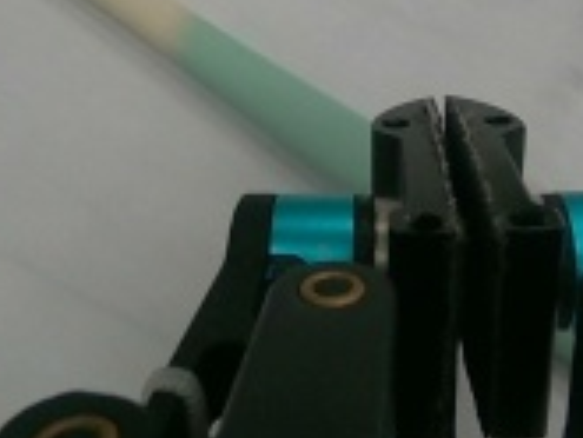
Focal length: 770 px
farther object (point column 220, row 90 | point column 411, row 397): Point column 220, row 90.
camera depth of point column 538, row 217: 73 mm.
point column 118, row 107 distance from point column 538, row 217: 88 mm.
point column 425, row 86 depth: 136 mm.
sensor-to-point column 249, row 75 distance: 139 mm.
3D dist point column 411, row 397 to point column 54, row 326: 69 mm.
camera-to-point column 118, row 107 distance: 140 mm.
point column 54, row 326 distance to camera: 125 mm.
